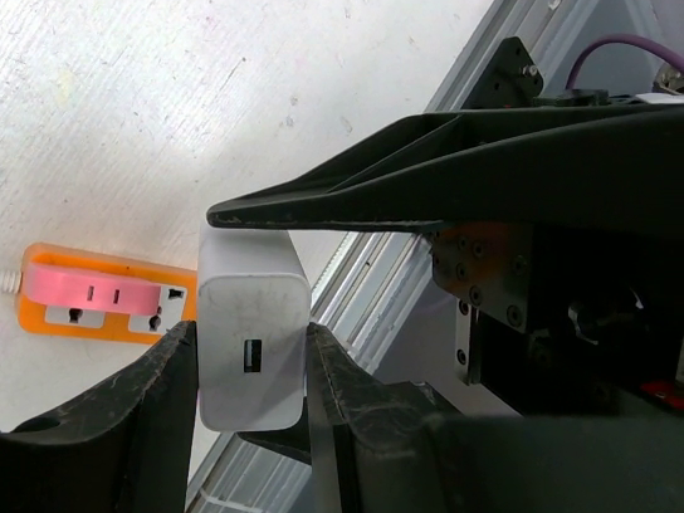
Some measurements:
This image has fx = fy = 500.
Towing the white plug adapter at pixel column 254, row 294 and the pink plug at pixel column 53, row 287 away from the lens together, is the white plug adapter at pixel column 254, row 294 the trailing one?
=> Yes.
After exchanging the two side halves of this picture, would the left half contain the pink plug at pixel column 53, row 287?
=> No.
